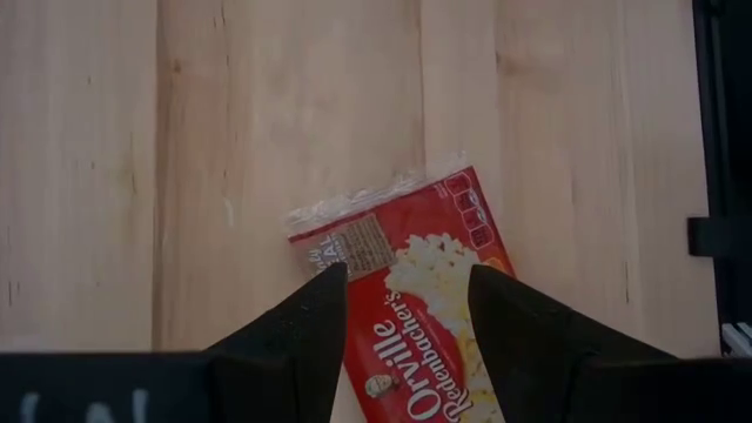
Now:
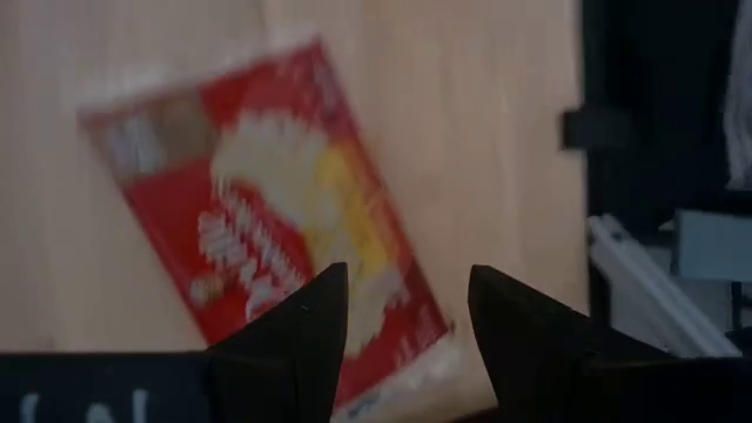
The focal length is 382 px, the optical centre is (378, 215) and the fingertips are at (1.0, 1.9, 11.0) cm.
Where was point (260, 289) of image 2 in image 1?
[419, 389]
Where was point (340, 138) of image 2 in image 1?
[490, 253]
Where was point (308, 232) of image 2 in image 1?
[461, 340]
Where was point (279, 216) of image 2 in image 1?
[437, 326]
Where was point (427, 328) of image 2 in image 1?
out of view
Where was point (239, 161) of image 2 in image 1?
[407, 274]
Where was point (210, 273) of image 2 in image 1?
[382, 372]
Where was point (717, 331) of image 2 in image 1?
out of view
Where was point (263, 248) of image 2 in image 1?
[424, 353]
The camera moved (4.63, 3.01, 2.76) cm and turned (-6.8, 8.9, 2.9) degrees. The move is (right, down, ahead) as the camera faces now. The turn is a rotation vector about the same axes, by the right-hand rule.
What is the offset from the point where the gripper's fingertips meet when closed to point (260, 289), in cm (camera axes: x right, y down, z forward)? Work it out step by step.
Match in image 1: (419, 389)
Lens distortion: small
Without the rotation = (419, 389) rotated by (6.8, -8.9, -2.9) degrees = (366, 335)
Shift in x = 366 - 260 = 106 px
Pixels from centre = 366 - 378 = -12 px
Depth = (focal length * move right - pixels from centre * move ahead) / shift = (382 * 4.63 - (-12) * 2.76) / 106 = (1768.66 - (-33.12)) / 106 = 1801.78 / 106 = 17.0 cm
Right of the camera = (x - centre x) * depth / focal length = (260 - 378) * 17.0 / 382 = -5.3 cm
Down from the camera = (y - centre y) * depth / focal length = (289 - 215) * 17.0 / 382 = 3.3 cm
From the fingertips = (right, down, depth) - fingertips = (-5.3, 3.3, 17.0) - (1.0, 1.9, 11.0) = (-6.3, 1.4, 6.0) cm
Is that point where the fingertips would close? no
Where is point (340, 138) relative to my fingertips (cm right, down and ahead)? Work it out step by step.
Match in image 1: (490, 253)
Lens distortion: small
Without the rotation = (490, 253) rotated by (6.8, -8.9, -2.9) degrees = (428, 203)
Shift in x = 428 - 340 = 88 px
Pixels from centre = 428 - 378 = 50 px
Depth = (focal length * move right - pixels from centre * move ahead) / shift = (382 * 4.63 - 50 * 2.76) / 88 = (1768.66 - 138) / 88 = 1630.66 / 88 = 18.5 cm
Right of the camera = (x - centre x) * depth / focal length = (340 - 378) * 18.5 / 382 = -1.8 cm
Down from the camera = (y - centre y) * depth / focal length = (138 - 215) * 18.5 / 382 = -3.7 cm
From the fingertips = (right, down, depth) - fingertips = (-1.8, -3.7, 18.5) - (1.0, 1.9, 11.0) = (-2.8, -5.6, 7.5) cm
Is that point where the fingertips would close? no
